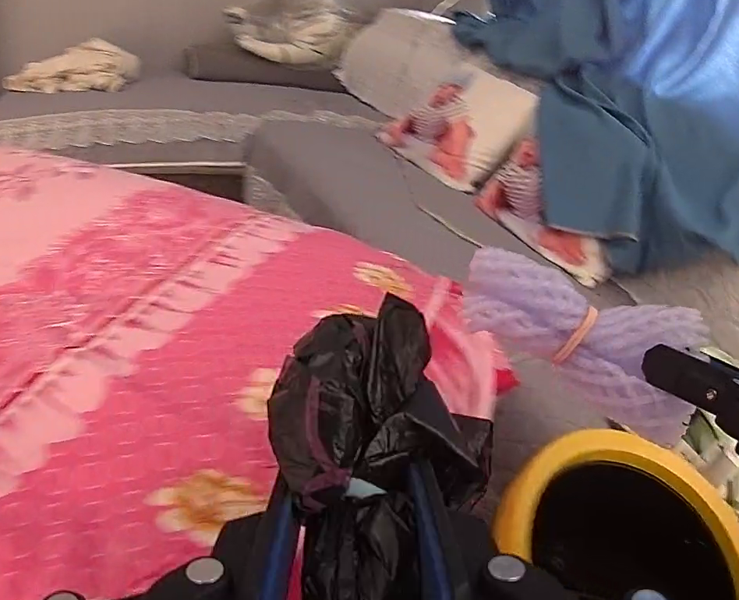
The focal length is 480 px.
What's the camera depth reading for the surface at (x=612, y=75), in inches?
It's roughly 42 inches from the lens.
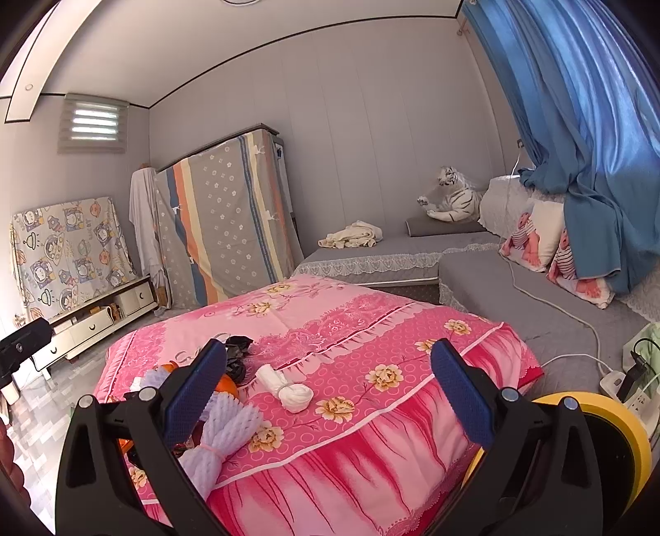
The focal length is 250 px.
What's the camera depth reading for the surface at (x=355, y=245), in inches?
It's roughly 78 inches from the lens.
